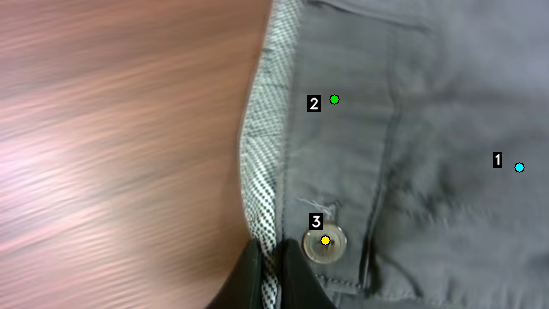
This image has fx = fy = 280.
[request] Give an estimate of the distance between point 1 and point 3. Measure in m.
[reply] 0.102 m.
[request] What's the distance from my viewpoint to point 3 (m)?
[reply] 0.111 m.
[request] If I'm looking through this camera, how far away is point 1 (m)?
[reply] 0.131 m.
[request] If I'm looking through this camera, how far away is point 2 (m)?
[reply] 0.121 m.
